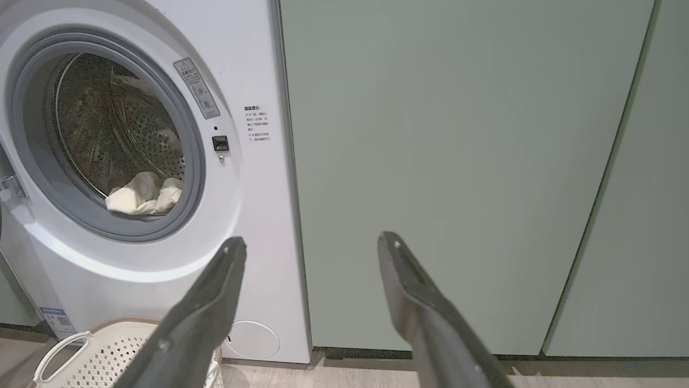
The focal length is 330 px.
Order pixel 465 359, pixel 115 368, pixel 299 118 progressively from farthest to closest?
pixel 115 368 > pixel 299 118 > pixel 465 359

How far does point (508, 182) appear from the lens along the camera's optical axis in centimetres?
47.6

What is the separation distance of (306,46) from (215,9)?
0.12m

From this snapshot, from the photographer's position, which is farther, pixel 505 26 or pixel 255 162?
pixel 255 162

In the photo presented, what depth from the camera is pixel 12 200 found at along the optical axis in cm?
51.3

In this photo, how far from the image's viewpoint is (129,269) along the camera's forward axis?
58.0cm

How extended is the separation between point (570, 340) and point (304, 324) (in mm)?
486

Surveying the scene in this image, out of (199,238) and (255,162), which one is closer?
(255,162)

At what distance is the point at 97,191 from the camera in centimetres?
59.8

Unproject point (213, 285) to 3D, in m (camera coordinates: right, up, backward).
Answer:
(-0.034, -0.024, -0.080)

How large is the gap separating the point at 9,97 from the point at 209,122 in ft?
1.08

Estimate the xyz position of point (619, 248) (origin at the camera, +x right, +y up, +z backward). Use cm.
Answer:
(42.4, -8.4, -52.3)

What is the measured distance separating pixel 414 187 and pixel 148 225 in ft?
1.51

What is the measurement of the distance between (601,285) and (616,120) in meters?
0.28

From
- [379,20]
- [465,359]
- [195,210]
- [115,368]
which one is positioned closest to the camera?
[465,359]

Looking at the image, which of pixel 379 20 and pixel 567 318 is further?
pixel 567 318

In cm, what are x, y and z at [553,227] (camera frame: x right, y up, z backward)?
(31.1, -5.0, -50.7)

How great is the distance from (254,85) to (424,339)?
1.329 feet

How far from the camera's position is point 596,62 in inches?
16.17

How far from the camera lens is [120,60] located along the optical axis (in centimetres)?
41.6

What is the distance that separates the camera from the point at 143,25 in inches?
15.72

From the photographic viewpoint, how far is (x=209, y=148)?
0.47 meters

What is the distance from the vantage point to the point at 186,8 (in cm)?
37.8
